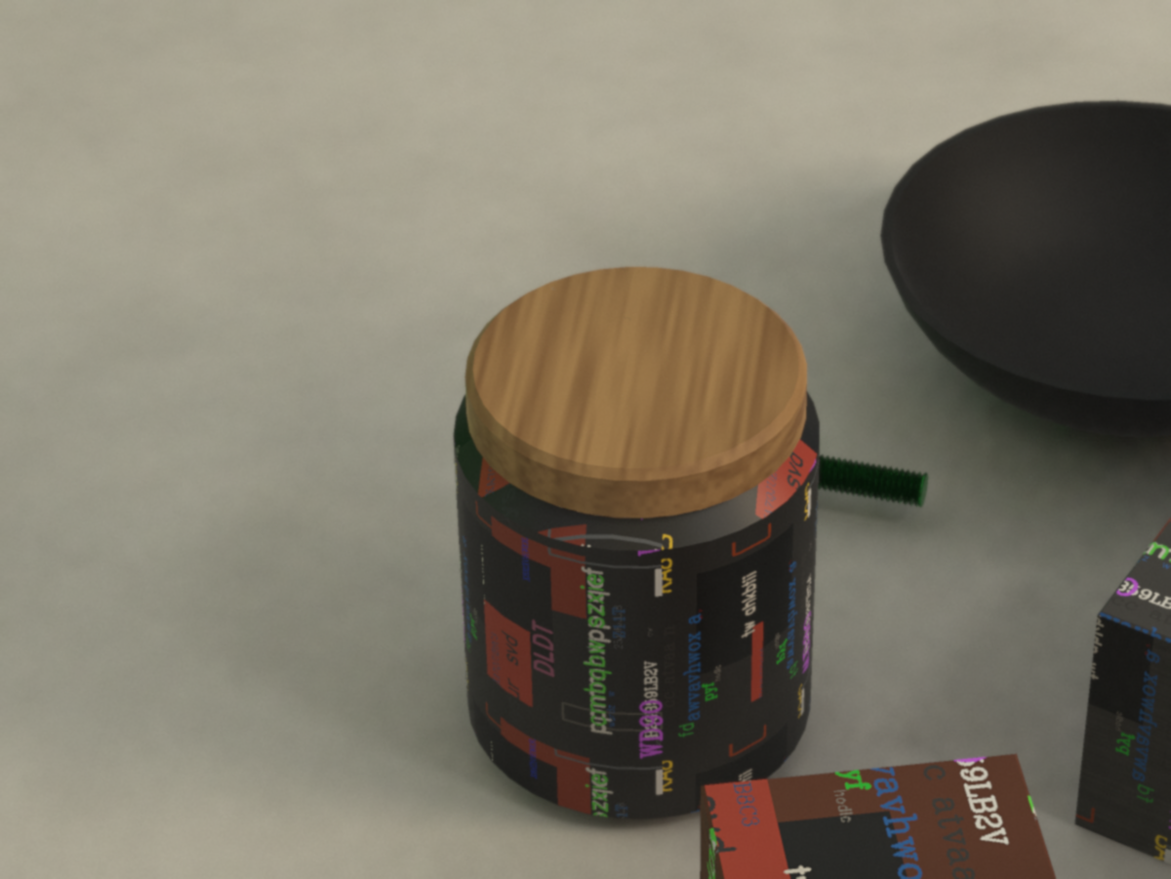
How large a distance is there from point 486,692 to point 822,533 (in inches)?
5.12

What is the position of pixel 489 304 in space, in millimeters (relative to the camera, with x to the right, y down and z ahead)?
(-29, -40, 999)

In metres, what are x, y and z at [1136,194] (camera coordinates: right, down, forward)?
(0.165, -0.073, 1.005)

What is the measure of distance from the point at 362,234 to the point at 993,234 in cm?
19.2

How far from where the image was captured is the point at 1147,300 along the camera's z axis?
98.8 cm

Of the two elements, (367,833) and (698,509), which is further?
(367,833)

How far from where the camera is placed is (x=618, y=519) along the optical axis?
30.36 inches

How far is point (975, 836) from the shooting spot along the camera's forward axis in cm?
73.5

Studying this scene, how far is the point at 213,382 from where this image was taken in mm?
972

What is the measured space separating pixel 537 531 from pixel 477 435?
0.092 ft

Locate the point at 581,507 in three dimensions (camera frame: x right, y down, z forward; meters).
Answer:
(-0.001, 0.016, 0.769)

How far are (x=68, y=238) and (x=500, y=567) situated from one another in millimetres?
287

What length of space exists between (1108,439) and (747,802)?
24.3 cm

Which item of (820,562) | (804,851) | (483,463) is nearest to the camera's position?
(804,851)

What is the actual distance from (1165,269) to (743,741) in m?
0.255

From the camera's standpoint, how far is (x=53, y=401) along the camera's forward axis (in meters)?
0.966

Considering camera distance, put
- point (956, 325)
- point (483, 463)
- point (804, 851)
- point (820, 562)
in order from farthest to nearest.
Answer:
1. point (956, 325)
2. point (820, 562)
3. point (483, 463)
4. point (804, 851)

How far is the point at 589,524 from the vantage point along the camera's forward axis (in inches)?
30.39

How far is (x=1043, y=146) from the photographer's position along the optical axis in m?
1.003

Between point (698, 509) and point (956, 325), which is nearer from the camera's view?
point (698, 509)

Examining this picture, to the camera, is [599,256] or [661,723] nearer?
[661,723]

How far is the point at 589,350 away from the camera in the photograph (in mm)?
796

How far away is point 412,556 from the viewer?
912 mm
